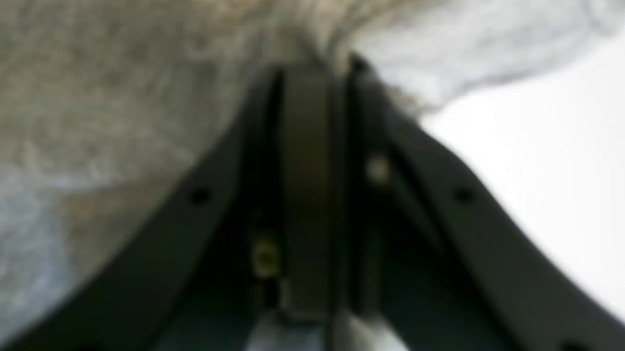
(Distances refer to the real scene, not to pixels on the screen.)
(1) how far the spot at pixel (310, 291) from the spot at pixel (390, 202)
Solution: 2.1 cm
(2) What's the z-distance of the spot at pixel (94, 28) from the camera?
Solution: 13.5 cm
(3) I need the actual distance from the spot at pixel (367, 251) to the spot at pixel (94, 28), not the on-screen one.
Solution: 8.3 cm
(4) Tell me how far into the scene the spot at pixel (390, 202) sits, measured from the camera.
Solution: 9.3 cm
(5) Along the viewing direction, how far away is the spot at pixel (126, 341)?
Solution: 6.2 cm
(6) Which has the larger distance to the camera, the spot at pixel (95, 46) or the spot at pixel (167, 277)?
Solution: the spot at pixel (95, 46)
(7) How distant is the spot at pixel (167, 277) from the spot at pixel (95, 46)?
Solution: 8.3 cm
